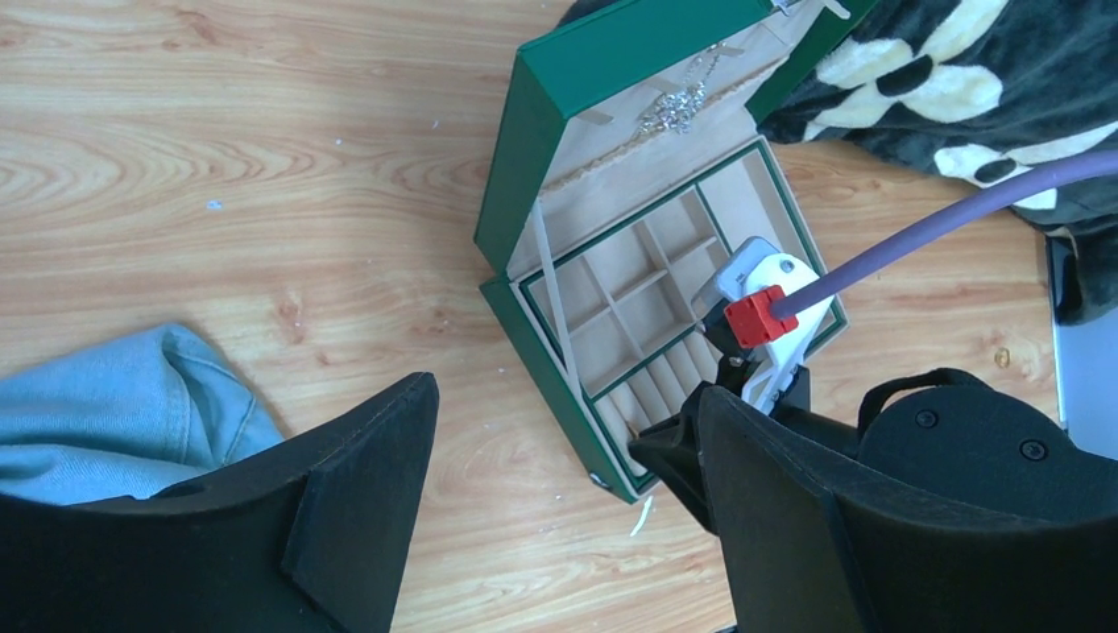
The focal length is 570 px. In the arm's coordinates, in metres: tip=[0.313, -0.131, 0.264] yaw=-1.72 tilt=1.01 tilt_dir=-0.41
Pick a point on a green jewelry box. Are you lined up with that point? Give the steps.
Green jewelry box: at (626, 201)
Going straight down, the gripper lands at: (430, 377)
Gap right in the picture ≈ 0.113 m
Gap up in the picture ≈ 0.118 m
Picture right, in the arm's axes = (cos(yaw), sin(yaw)) = (cos(-1.72), sin(-1.72)) = (-0.149, -0.989)
Picture up, in the arm's axes = (-sin(yaw), cos(yaw)) = (0.989, -0.149)
Move = gap right × picture right + gap up × picture up = 0.113 × (-0.149, -0.989) + 0.118 × (0.989, -0.149) = (0.100, -0.129) m
Goal = tip + move = (0.313, -0.131) + (0.100, -0.129) = (0.413, -0.260) m
Length of the move = √(0.100² + (-0.129)²) = 0.163 m
Lined up (within 0.02 m)? 0.163 ≥ 0.02, so no
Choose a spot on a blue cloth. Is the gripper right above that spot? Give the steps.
Blue cloth: at (125, 418)
Going straight down, the gripper lands at: (430, 377)
Gap right in the picture ≈ -0.158 m
Gap up in the picture ≈ -0.023 m
Picture right, in the arm's axes = (cos(yaw), sin(yaw)) = (cos(-1.72), sin(-1.72)) = (-0.149, -0.989)
Picture up, in the arm's axes = (-sin(yaw), cos(yaw)) = (0.989, -0.149)
Move = gap right × picture right + gap up × picture up = -0.158 × (-0.149, -0.989) + (-0.023) × (0.989, -0.149) = (0.001, 0.160) m
Goal = tip + move = (0.313, -0.131) + (0.001, 0.160) = (0.314, 0.029) m
Length of the move = √(0.001² + 0.160²) = 0.160 m
Lined up (within 0.02 m)? 0.160 ≥ 0.02, so no
